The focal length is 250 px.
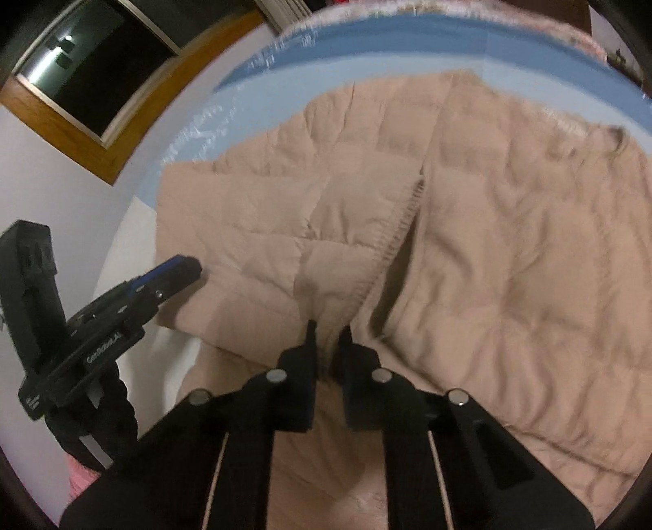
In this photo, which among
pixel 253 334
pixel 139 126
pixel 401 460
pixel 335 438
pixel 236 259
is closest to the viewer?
pixel 401 460

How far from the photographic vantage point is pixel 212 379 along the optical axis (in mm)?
173

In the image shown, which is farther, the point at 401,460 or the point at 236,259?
the point at 236,259

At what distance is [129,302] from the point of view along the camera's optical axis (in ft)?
0.47

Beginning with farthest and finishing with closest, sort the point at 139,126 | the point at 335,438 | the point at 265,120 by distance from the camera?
the point at 139,126 > the point at 265,120 > the point at 335,438

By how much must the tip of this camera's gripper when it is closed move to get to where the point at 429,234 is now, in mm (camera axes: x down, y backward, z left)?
(-58, -26, -66)

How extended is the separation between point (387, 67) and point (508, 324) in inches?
13.63

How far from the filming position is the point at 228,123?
38.5cm

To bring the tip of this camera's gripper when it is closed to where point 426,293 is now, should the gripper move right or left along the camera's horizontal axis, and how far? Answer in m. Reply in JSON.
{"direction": "right", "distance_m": 0.059}

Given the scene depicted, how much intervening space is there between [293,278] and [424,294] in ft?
0.29

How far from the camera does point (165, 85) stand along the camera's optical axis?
908mm

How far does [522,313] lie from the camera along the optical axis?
0.392 feet

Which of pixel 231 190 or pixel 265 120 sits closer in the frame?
pixel 231 190

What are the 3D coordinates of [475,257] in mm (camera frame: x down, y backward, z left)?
(-7, -140, -94)

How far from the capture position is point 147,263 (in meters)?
0.34

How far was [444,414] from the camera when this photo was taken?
0.06 m

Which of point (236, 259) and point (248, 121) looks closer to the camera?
point (236, 259)

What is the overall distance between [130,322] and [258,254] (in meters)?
0.12

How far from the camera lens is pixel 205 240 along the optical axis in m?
0.23

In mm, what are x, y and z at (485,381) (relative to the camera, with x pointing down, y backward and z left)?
(66, -113, -91)

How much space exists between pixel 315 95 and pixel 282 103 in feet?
0.20

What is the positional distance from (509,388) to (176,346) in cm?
31.7

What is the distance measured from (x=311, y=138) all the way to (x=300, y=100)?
0.437 ft

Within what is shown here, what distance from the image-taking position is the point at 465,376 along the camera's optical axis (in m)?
0.12

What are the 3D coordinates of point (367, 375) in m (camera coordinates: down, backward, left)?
(0.038, -0.081, -0.014)

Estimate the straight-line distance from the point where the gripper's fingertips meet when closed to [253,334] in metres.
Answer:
0.07

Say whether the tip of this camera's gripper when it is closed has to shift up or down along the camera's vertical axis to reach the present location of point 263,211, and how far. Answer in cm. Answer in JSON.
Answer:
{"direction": "up", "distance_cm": 8.7}
